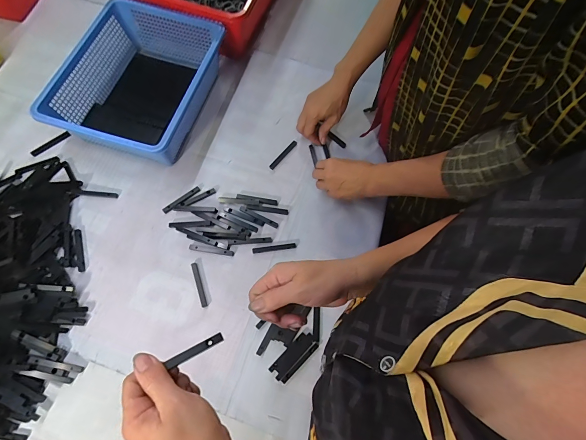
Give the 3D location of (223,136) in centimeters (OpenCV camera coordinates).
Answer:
(-14.1, -17.0, 62.9)

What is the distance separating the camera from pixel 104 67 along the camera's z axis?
61.3cm

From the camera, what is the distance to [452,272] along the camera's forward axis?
236mm

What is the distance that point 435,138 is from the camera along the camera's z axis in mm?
386

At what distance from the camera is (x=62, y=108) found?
0.553 metres

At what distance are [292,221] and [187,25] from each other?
1.442 ft

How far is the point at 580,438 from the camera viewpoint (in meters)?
0.151

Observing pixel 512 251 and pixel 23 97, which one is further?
pixel 23 97

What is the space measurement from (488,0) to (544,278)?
0.220 m

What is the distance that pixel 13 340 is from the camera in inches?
17.96

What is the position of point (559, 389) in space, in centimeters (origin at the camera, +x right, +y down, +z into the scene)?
(14.5, 9.2, 16.8)

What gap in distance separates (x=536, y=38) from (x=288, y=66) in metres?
0.535

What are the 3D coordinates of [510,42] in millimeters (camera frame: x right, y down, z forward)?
(186, -151, 264)

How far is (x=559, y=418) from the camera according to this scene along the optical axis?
0.162 m

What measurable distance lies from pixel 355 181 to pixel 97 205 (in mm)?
466

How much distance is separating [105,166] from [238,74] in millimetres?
331

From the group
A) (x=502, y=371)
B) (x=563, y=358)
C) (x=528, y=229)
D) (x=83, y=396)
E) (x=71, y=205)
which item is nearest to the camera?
(x=563, y=358)

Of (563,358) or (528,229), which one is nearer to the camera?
(563,358)

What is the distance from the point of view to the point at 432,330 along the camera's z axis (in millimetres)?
219

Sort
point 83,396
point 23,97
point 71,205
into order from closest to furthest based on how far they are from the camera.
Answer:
point 83,396 → point 71,205 → point 23,97

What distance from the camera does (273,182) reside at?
59.2cm

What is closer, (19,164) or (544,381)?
(544,381)

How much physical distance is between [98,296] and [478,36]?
618 mm
